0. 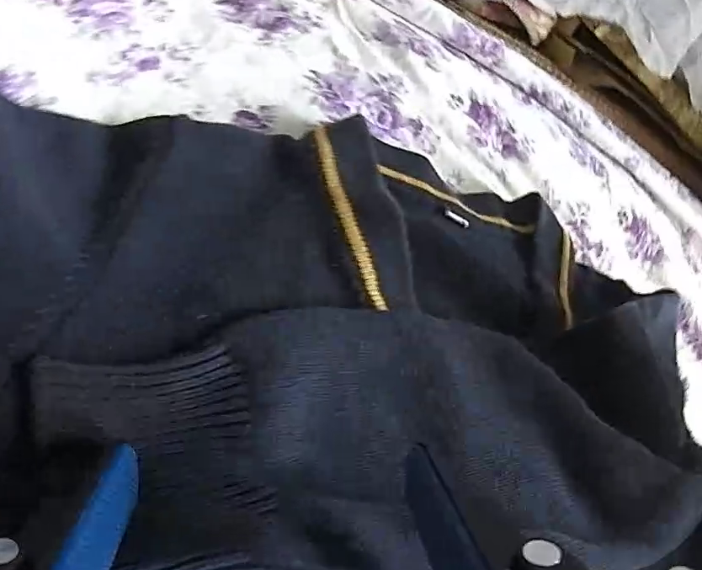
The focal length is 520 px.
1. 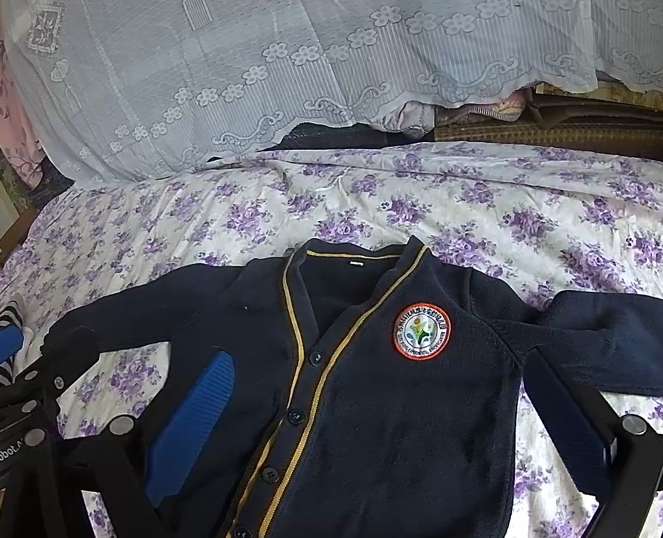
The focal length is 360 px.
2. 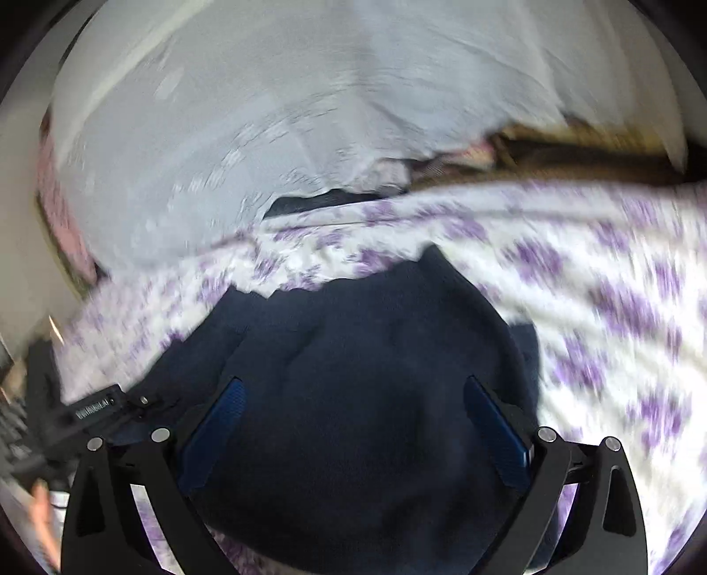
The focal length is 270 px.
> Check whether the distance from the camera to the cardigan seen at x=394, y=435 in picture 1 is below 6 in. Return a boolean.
False
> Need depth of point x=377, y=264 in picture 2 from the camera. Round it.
11 in.
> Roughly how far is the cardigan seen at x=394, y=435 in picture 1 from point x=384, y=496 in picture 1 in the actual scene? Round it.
2 in.
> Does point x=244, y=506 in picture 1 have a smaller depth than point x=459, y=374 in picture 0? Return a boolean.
False
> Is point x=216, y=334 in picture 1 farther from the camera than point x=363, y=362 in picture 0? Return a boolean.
True
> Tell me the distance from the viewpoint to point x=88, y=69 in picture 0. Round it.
7 in.
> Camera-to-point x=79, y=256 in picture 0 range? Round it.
5 in.
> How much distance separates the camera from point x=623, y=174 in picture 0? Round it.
15 in.
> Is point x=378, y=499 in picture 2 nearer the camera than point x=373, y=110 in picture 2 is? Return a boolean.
True
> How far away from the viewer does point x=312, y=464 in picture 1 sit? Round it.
9 in.
